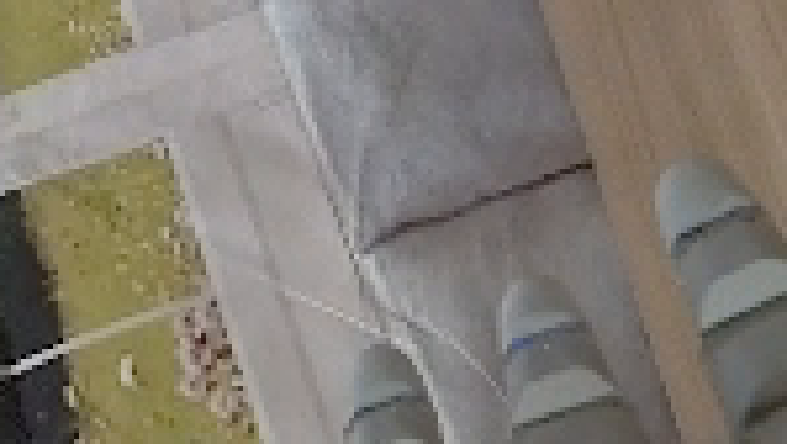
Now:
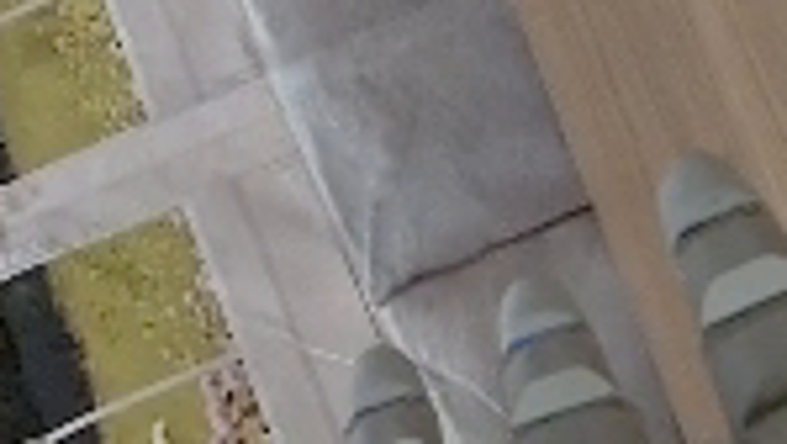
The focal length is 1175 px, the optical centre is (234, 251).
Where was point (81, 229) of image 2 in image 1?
[59, 156]
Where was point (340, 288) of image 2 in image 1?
[323, 229]
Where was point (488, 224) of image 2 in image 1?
[482, 176]
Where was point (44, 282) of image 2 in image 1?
[18, 208]
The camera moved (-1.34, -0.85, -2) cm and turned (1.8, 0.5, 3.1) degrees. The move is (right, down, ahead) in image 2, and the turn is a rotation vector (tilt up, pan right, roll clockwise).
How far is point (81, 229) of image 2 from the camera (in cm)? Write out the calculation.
Same point in image 1: (59, 156)
Lens distortion: small
Corrected for the turn = (59, 156) rotated by (-1.8, -0.5, -3.1) degrees = (45, 203)
Shift in x = 45 - 81 = -36 px
Pixels from centre = 45 - 234 = -189 px
Depth = (focal length × move right - pixels from centre × move ahead) / shift = (1175 × (-1.34) - (-189) × (-2)) / (-36) = (-1574.5 - 378) / (-36) = -1952.5 / (-36) = 54.2 cm
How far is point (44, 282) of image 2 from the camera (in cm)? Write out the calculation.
Same point in image 1: (18, 208)
Lens distortion: small
Corrected for the turn = (18, 208) rotated by (-1.8, -0.5, -3.1) degrees = (6, 257)
Shift in x = 6 - 44 = -38 px
Pixels from centre = 6 - 234 = -228 px
Depth = (focal length × move right - pixels from centre × move ahead) / shift = (1175 × (-1.34) - (-228) × (-2)) / (-38) = (-1574.5 - 456) / (-38) = -2030.5 / (-38) = 53.4 cm
